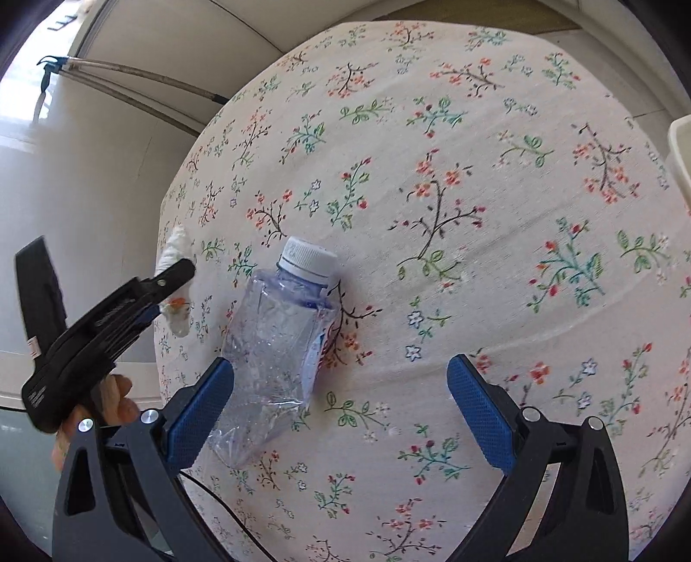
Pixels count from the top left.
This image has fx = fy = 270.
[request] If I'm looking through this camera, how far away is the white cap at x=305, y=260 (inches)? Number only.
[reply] 5.7
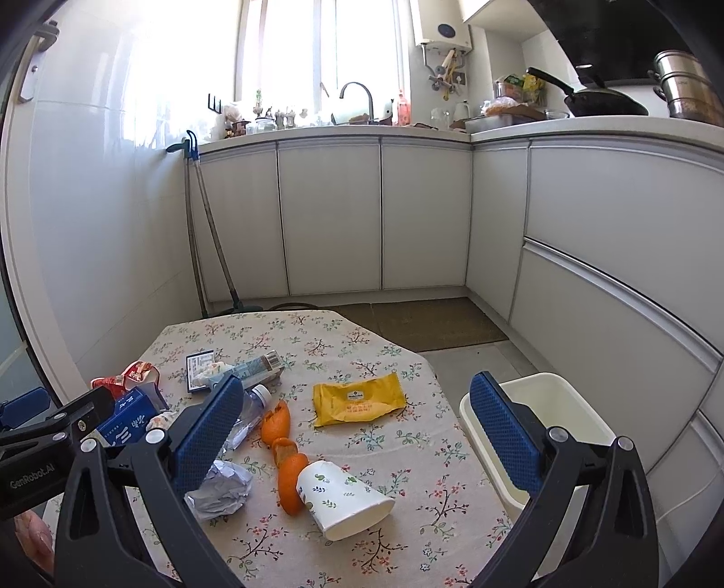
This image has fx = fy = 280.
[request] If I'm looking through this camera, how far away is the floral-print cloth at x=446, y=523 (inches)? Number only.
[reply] 8.4
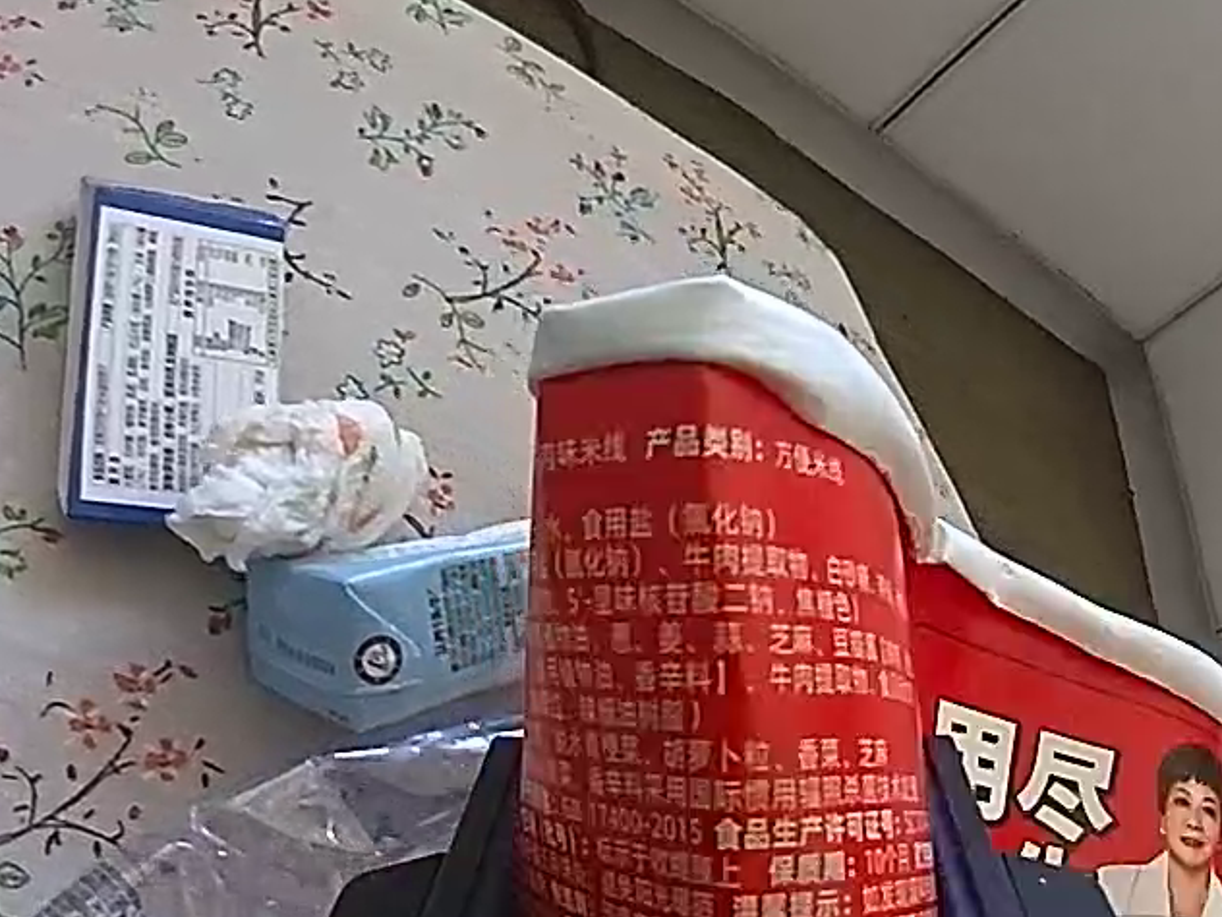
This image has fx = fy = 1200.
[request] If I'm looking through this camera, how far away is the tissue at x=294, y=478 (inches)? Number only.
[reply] 9.9
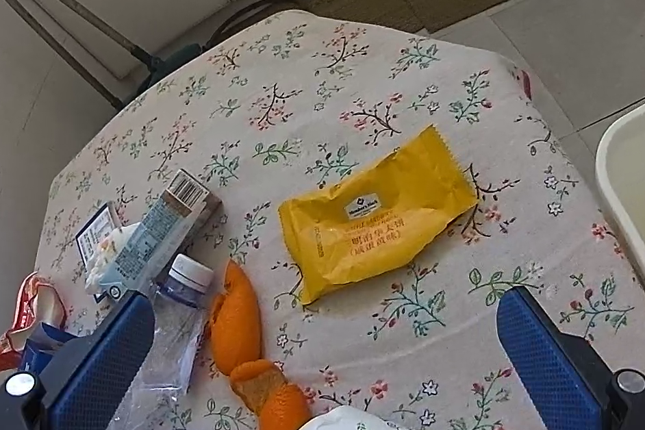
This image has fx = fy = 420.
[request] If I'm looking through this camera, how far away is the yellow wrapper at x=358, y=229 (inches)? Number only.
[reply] 11.0
